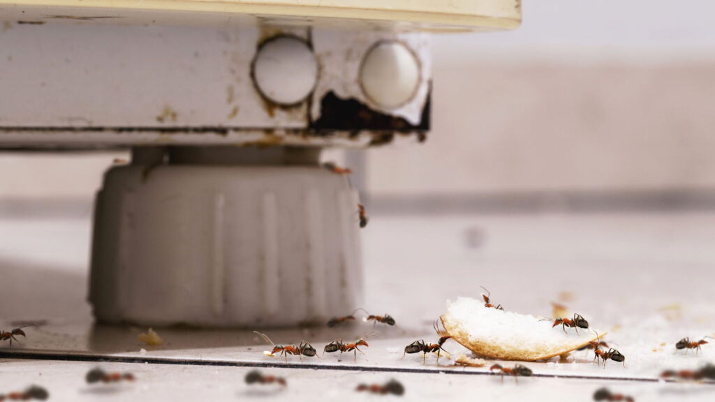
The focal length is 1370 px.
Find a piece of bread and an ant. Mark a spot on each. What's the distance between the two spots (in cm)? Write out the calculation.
Piece of bread: pixel (509, 332), depth ~ 17.8 cm
Ant: pixel (291, 348), depth ~ 17.9 cm
Gap in the image plane ~ 2.8 cm
Depth gap = 17.9 - 17.8 = 0.1 cm
Total distance = sqrt(gap in the image plane**2 + depth gap**2) = sqrt(2.8**2 + 0.1**2) = 2.8 cm
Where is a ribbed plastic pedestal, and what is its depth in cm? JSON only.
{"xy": [225, 247], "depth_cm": 20.7}
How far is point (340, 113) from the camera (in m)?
0.20
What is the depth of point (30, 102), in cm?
19.2
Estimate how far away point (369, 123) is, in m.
0.20
